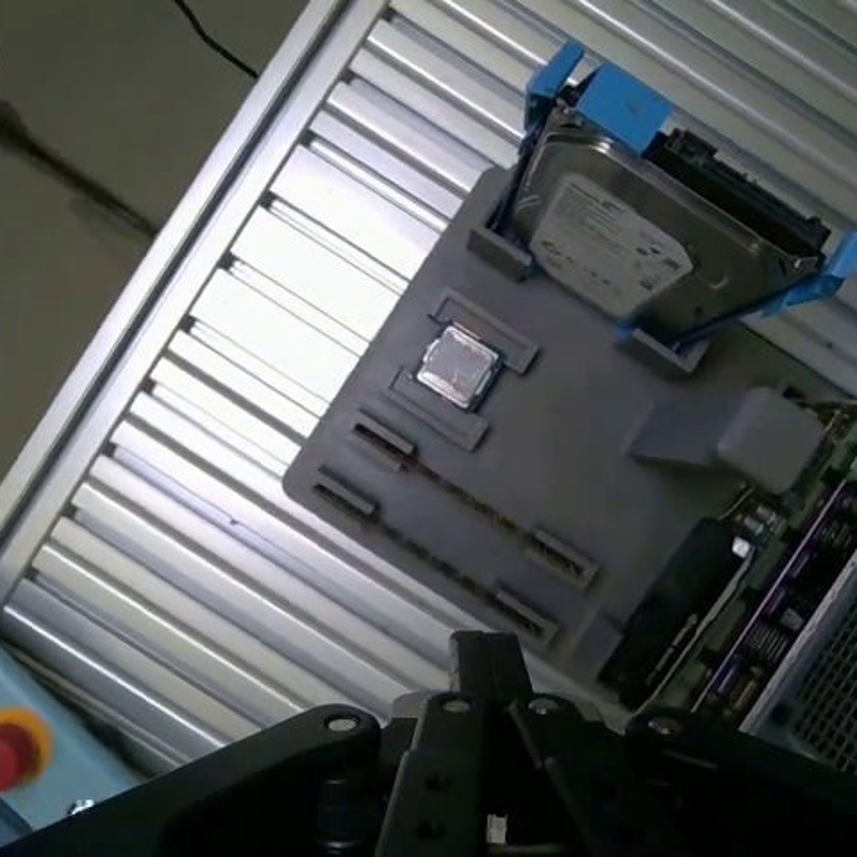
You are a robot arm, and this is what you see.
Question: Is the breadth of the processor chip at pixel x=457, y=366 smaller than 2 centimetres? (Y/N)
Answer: N

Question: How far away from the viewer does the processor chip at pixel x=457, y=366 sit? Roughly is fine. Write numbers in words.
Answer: thirty-six centimetres

